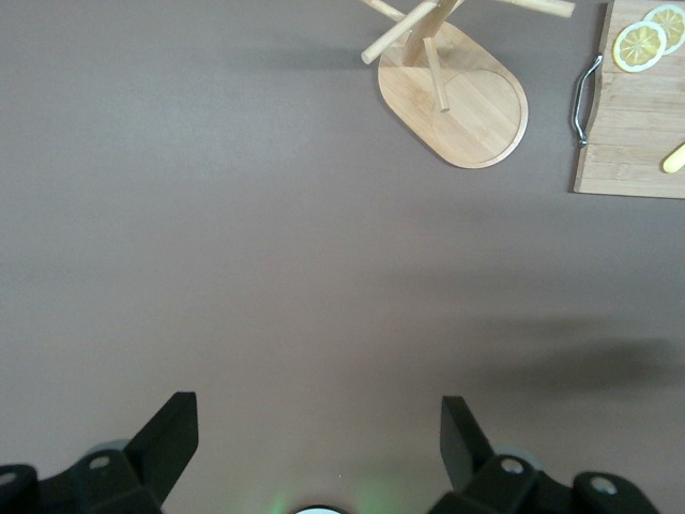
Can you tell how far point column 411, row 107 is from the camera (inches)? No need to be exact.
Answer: The depth is 22 in.
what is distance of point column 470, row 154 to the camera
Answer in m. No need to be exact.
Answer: Looks like 0.57 m.
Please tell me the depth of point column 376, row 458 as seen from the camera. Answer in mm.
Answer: It's roughly 687 mm from the lens.
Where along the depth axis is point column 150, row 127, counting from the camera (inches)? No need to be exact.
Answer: The camera is 23 in from point column 150, row 127.
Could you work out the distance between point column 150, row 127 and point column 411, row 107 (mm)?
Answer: They're about 360 mm apart.
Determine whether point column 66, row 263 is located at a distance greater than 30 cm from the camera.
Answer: yes
